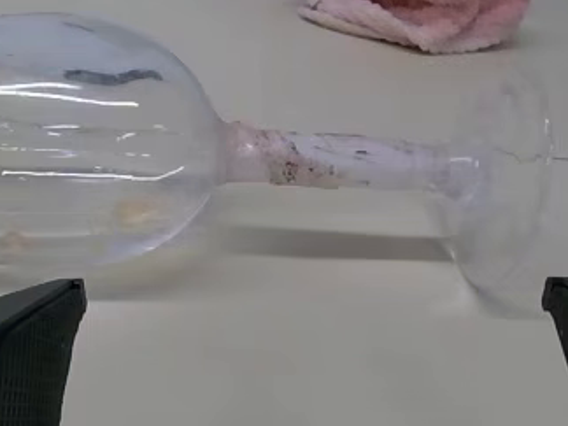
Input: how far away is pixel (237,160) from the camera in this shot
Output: around 7.8in
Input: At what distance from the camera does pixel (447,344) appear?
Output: around 7.6in
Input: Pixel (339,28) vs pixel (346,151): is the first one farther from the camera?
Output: yep
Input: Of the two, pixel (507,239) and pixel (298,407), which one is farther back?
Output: pixel (507,239)
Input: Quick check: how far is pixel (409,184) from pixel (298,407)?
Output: around 3.2in
